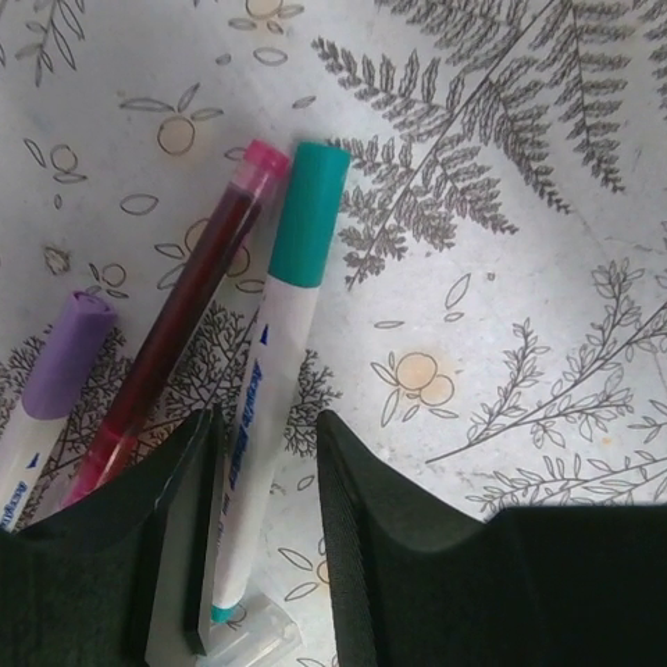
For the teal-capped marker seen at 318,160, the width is 1.2 cm.
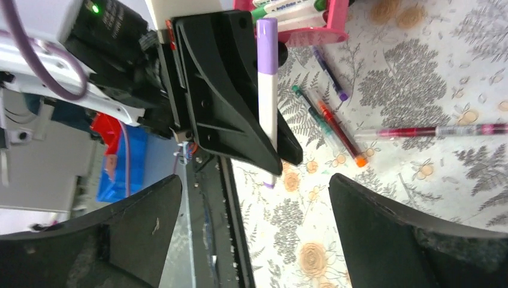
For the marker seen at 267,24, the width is 1.2 cm.
